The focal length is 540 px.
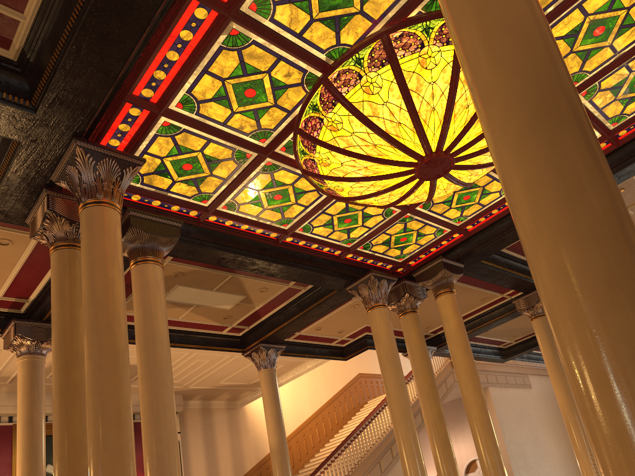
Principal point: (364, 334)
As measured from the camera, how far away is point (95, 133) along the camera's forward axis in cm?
525

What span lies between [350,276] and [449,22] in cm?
686

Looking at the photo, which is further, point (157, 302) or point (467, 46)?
point (157, 302)

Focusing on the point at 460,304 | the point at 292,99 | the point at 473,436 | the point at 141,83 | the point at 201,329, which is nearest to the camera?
the point at 141,83

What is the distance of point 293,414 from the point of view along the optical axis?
17.6 meters

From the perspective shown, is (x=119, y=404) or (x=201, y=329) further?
(x=201, y=329)

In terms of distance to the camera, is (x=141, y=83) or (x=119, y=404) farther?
(x=141, y=83)

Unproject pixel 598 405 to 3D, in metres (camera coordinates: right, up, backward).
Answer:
(0.70, -0.21, -1.58)

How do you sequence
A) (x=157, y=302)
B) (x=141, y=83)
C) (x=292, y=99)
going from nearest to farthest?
(x=141, y=83), (x=292, y=99), (x=157, y=302)

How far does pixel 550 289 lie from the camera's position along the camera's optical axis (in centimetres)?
173

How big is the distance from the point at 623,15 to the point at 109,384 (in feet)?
19.3

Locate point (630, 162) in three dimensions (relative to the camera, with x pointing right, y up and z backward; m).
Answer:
(3.71, 2.37, -7.44)

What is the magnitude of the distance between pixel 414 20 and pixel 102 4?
8.23ft

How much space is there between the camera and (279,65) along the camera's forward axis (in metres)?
4.99

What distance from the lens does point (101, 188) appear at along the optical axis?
5.03m

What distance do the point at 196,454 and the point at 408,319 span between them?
8289 millimetres

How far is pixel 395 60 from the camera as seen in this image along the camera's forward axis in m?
4.91

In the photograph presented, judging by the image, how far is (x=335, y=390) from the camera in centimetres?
1941

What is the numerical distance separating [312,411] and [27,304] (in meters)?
11.2

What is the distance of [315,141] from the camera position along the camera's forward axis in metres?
5.70

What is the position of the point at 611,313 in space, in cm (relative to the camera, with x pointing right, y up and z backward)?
(74, 6, -158)

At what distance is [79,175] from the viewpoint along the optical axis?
5017 mm

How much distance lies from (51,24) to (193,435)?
12147 millimetres
